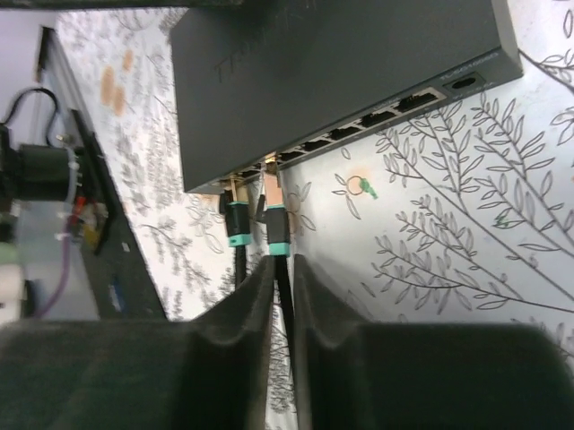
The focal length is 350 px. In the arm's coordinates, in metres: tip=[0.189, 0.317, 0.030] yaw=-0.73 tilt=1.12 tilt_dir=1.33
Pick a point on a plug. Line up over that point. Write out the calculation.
Plug: pixel (276, 225)
Where the gripper would land: (283, 264)
Offset right in the image ~ -0.003 m
Offset up in the image ~ 0.016 m
Image right, in the arm's axes = (cos(yaw), sin(yaw)) = (cos(-0.73), sin(-0.73)) = (0.745, -0.667)
Image up, in the arm's axes = (-sin(yaw), cos(yaw)) = (0.667, 0.745)
Move = offset right * image right + offset up * image up = -0.003 * (0.745, -0.667) + 0.016 * (0.667, 0.745) = (0.008, 0.014) m
Goal = tip + move = (0.189, 0.317) + (0.008, 0.014) = (0.197, 0.331) m
Distance to move = sqrt(0.008**2 + 0.014**2) = 0.016 m
Lined up to begin with (within 0.02 m)? 0.016 < 0.02, so yes
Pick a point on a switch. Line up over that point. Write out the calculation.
Switch: pixel (332, 73)
Where the gripper would land: (283, 264)
Offset right in the image ~ 0.034 m
Offset up in the image ~ 0.069 m
Image right, in the arm's axes = (cos(yaw), sin(yaw)) = (cos(-0.73), sin(-0.73)) = (0.745, -0.667)
Image up, in the arm's axes = (-sin(yaw), cos(yaw)) = (0.667, 0.745)
Move = offset right * image right + offset up * image up = 0.034 * (0.745, -0.667) + 0.069 * (0.667, 0.745) = (0.071, 0.029) m
Goal = tip + move = (0.189, 0.317) + (0.071, 0.029) = (0.260, 0.346) m
Distance to move = sqrt(0.071**2 + 0.029**2) = 0.077 m
Lined up to begin with (within 0.02 m)? 0.077 >= 0.02, so no
